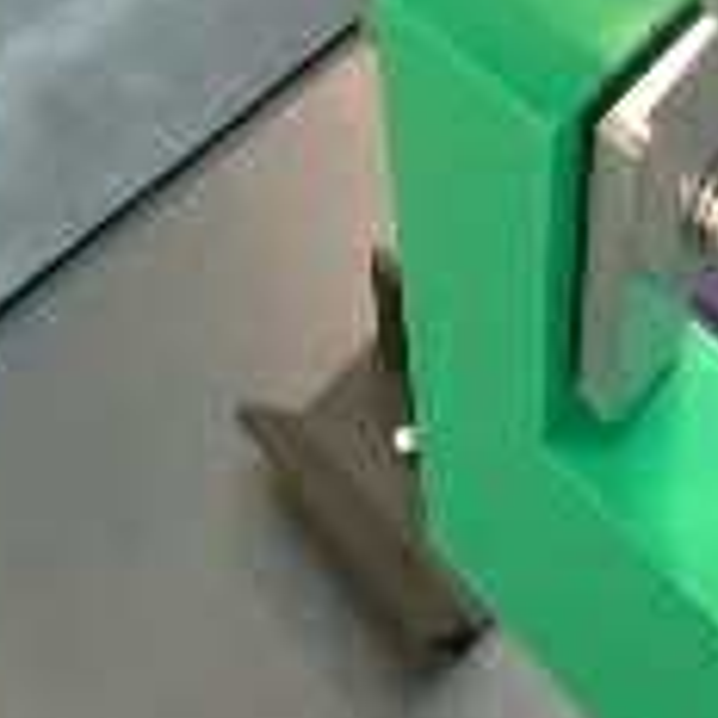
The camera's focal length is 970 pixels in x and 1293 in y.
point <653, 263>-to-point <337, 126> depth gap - 448 millimeters.
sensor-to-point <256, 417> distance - 429 millimeters.
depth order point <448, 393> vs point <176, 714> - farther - Point <176, 714>.
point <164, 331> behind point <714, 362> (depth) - 363 millimeters.
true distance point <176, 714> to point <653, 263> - 332 millimeters.
